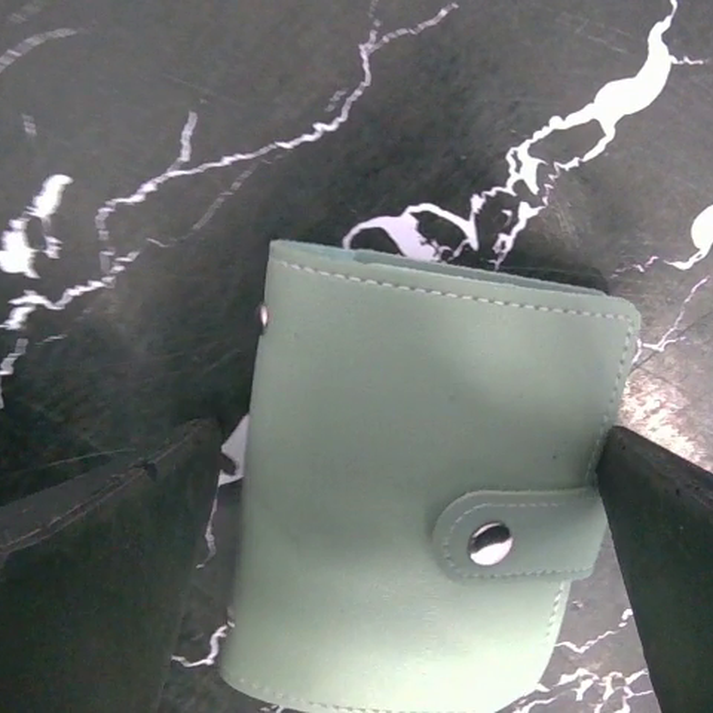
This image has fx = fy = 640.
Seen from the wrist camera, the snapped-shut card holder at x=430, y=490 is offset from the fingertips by 5 mm right.
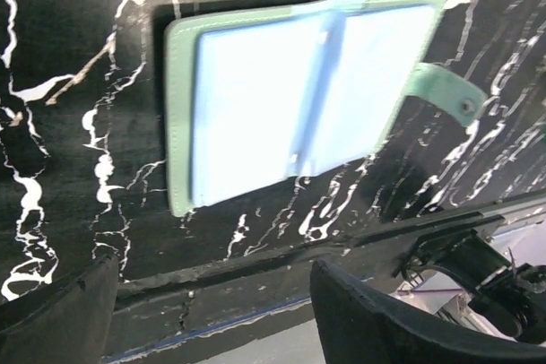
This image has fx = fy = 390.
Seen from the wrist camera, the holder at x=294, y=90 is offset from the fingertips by 40 mm right.
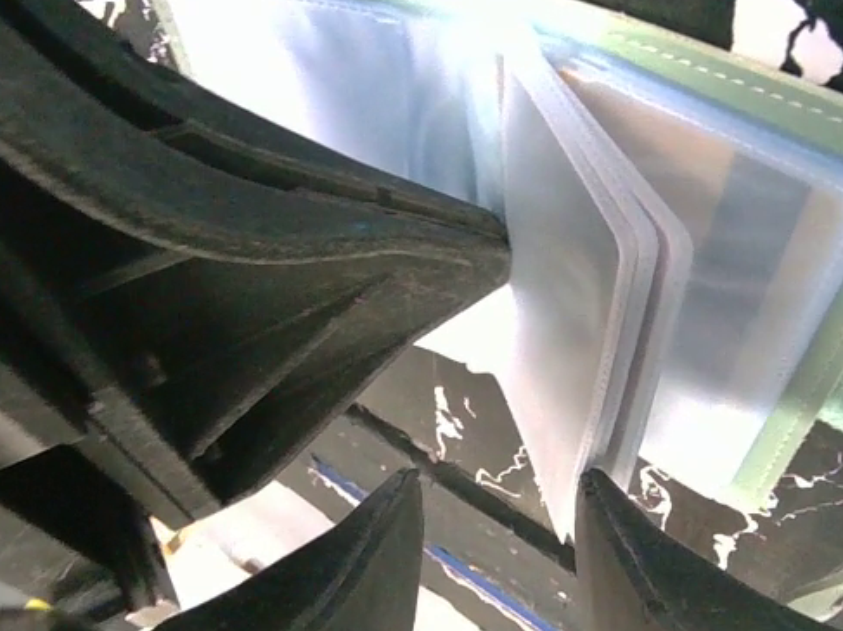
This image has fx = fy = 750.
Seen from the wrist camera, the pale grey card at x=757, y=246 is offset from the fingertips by 44 mm right.
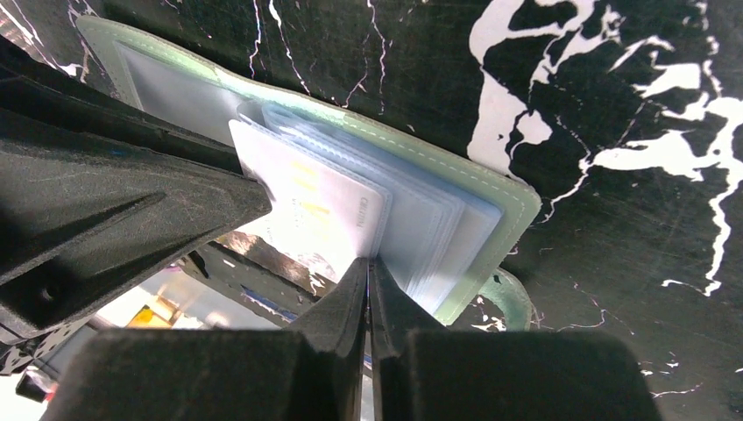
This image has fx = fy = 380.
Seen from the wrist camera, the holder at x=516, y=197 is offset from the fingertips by 38 mm right.
